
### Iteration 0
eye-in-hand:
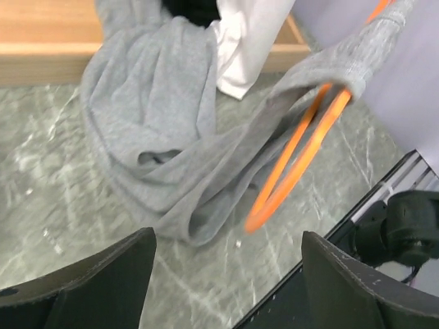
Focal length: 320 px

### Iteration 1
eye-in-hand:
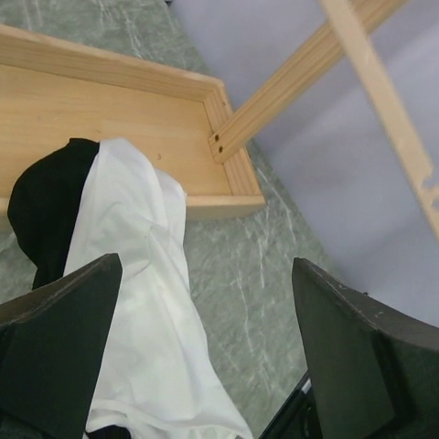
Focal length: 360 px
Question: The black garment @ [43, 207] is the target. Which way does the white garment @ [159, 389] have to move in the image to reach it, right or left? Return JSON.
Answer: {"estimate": "left"}

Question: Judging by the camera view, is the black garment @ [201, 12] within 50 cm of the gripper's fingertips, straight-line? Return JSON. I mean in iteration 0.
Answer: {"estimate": true}

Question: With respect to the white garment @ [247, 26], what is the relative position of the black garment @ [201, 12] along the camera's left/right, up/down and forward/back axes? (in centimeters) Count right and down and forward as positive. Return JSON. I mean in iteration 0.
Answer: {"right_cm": -6.4, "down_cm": -3.5, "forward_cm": 2.7}

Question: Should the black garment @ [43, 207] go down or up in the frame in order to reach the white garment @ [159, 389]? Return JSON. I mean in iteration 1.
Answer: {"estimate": "down"}

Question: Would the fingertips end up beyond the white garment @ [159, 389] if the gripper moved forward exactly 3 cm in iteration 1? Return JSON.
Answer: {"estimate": true}

